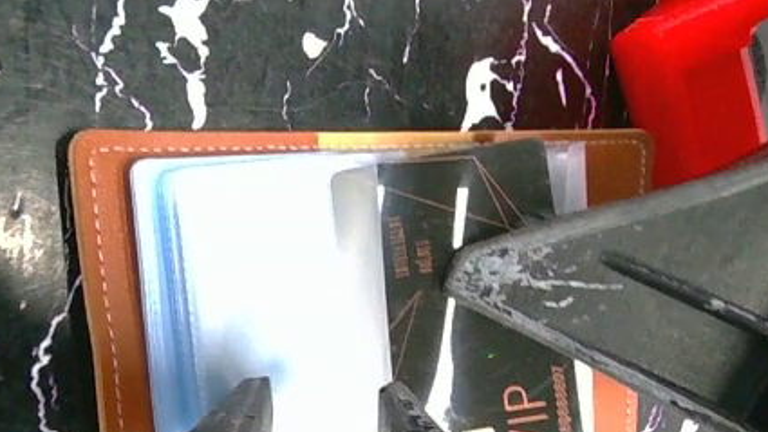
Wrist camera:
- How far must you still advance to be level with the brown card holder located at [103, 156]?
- 27 mm
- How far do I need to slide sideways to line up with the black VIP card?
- 42 mm right
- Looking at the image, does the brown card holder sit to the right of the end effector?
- nope
